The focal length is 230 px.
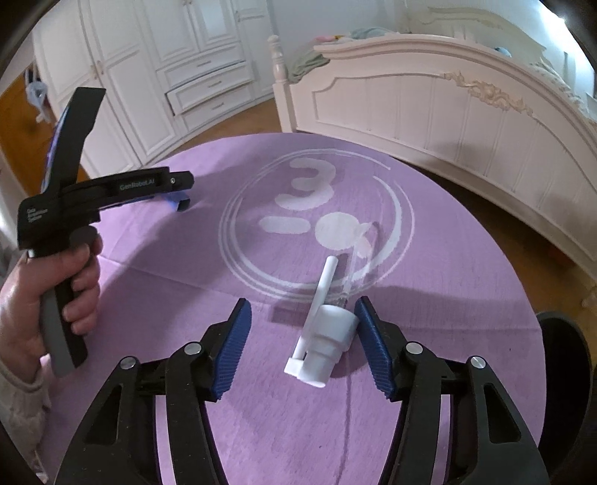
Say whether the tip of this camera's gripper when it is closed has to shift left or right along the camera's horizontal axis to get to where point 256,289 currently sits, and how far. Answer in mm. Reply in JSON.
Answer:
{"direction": "left", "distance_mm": 29}

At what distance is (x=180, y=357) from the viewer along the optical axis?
6.7 cm

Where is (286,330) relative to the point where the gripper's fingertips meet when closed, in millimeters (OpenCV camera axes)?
(-9, 10, -4)

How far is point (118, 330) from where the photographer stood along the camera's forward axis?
0.445 ft

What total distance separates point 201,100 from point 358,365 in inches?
89.55

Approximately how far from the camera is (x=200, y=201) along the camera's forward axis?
8.20 inches

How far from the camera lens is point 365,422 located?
0.286 ft

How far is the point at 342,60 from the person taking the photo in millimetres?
690

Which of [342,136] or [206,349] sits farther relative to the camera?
[342,136]

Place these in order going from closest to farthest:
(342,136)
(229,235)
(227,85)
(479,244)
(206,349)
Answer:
(206,349), (479,244), (229,235), (342,136), (227,85)

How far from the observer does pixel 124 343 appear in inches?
5.07

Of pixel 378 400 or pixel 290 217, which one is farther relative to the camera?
pixel 290 217

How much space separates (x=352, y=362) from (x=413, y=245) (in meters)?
0.08

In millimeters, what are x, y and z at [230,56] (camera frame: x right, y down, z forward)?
(-675, -1857, 1573)

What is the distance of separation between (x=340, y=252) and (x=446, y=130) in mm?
843

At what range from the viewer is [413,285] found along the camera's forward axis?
0.410 ft

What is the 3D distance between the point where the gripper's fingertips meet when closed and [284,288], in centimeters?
2.1

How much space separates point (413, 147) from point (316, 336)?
96.1 centimetres

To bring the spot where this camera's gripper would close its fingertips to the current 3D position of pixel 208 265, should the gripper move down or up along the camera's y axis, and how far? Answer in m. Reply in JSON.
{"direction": "up", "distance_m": 0.024}

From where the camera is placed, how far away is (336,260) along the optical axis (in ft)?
0.47

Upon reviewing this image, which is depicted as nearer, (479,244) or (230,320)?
(230,320)

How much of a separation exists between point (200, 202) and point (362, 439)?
0.23m

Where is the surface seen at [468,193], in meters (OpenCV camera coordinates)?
(0.835, -0.275, 0.906)

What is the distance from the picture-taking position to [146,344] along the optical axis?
0.13 meters

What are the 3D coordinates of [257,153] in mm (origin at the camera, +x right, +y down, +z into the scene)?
(-47, -105, 237)

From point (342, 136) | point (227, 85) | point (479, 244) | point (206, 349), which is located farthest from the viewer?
point (227, 85)

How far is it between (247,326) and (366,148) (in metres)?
0.20
